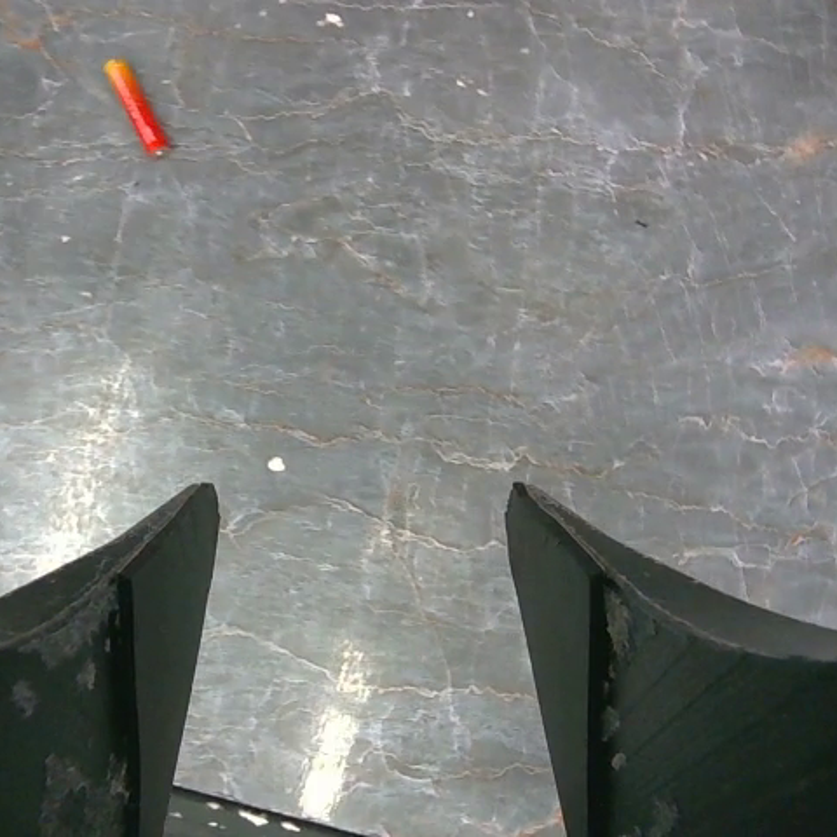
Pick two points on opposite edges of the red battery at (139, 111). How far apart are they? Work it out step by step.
Real size ≈ 4.5 cm
Edge pixels: (112, 60), (161, 152)
Size in pixels = √((161 - 112)² + (152 - 60)²) = 104 px
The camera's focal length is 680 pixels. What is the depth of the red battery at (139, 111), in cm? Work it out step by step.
Distance = focal length · real size / size in pixels = 680 · 4.5 / 104 = 29.4 cm
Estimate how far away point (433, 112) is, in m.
0.31
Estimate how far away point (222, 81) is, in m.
0.30
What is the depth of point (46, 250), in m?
0.30
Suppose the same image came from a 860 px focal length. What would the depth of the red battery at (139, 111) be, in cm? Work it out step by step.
Distance = focal length · real size / size in pixels = 860 · 4.5 / 104 = 37.2 cm
